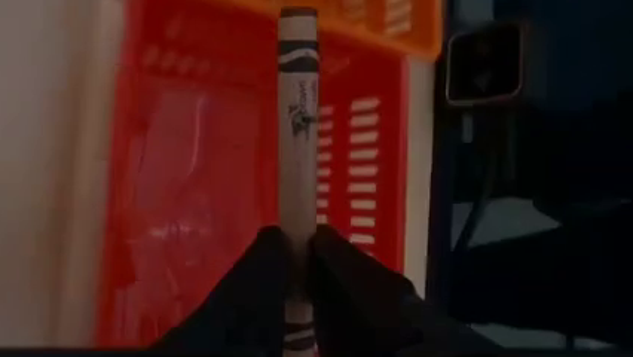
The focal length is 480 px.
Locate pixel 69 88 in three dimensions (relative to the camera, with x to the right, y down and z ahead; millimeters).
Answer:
(-93, -34, 172)

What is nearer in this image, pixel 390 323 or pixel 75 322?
pixel 390 323

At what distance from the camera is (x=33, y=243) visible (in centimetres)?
16.3

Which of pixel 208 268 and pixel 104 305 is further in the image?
pixel 208 268

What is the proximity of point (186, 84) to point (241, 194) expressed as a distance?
54mm

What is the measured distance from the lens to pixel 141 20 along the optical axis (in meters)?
0.153

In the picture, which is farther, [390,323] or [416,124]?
[416,124]

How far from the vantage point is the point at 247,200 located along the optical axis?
0.708 feet

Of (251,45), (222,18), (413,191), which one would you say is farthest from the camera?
(413,191)

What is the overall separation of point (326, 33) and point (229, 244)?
9.8cm

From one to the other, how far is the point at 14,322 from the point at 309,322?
12.1 cm

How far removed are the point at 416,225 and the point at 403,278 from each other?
0.679 ft

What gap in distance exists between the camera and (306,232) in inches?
3.98

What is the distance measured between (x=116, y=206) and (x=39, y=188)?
2.8 centimetres

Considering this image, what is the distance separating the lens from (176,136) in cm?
19.7

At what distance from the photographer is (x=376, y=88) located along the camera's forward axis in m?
0.206

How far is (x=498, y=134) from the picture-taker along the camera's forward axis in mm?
284

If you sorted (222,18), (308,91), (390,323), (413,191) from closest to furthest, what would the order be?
(390,323) < (308,91) < (222,18) < (413,191)

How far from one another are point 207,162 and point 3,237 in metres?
0.083

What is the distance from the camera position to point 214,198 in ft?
0.676

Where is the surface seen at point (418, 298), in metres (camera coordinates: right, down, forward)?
(0.015, 0.018, 0.075)

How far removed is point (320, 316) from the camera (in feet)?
0.318

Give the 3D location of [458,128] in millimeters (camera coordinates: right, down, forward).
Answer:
(82, -29, 292)
